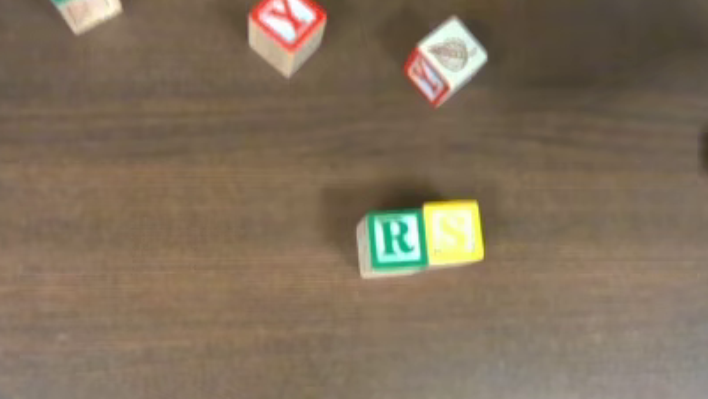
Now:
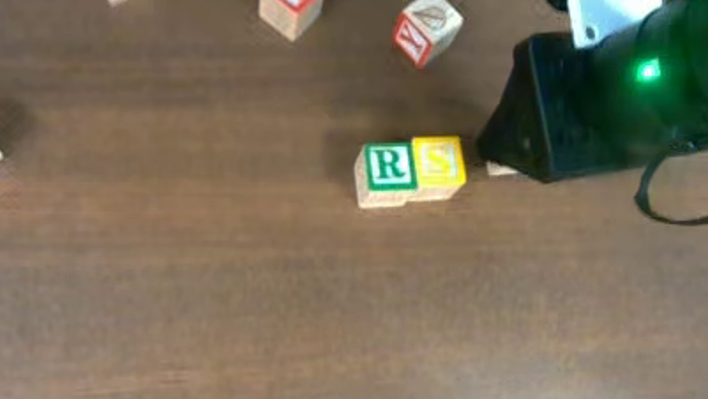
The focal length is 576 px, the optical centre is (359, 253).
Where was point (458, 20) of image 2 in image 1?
[481, 58]
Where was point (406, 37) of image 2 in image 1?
[420, 74]
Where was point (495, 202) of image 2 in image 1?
[514, 268]
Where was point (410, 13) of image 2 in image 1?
[426, 49]
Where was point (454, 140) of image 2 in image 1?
[472, 207]
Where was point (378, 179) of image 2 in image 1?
[383, 255]
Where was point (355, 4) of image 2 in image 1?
[362, 28]
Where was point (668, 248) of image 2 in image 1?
[705, 316]
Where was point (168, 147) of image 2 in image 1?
[143, 209]
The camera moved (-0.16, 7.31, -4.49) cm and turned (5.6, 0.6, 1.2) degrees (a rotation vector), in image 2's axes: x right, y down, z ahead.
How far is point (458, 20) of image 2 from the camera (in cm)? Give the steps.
In image 1: (481, 58)
Lens distortion: small
With the camera's turn undone = (481, 58) rotated by (-5.6, -0.6, -1.2) degrees = (468, 117)
Disparity in y = 117 - 20 = 97 px
Pixels from centre = 117 - 253 = -136 px
Depth = (focal length * move down - pixels from centre * move ahead) / disparity = (576 * 7.31 - (-136) * (-4.49)) / 97 = (4210.56 - 610.64) / 97 = 3599.92 / 97 = 37.1 cm
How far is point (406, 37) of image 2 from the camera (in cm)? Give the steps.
In image 1: (420, 74)
Lens distortion: small
With the camera's turn undone = (420, 74) rotated by (-5.6, -0.6, -1.2) degrees = (409, 133)
Disparity in y = 133 - 37 = 96 px
Pixels from centre = 133 - 253 = -120 px
Depth = (focal length * move down - pixels from centre * move ahead) / disparity = (576 * 7.31 - (-120) * (-4.49)) / 96 = (4210.56 - 538.8) / 96 = 3671.76 / 96 = 38.2 cm
